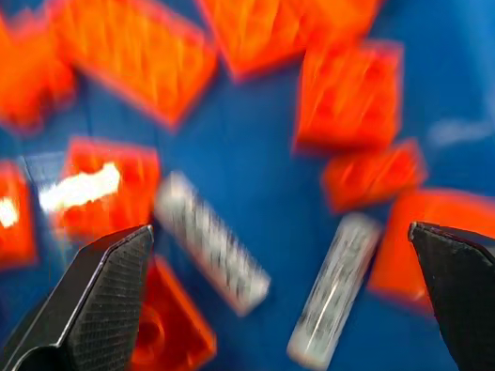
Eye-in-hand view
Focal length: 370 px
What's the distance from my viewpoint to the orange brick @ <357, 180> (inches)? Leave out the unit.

5

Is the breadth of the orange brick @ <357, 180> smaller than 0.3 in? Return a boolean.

False

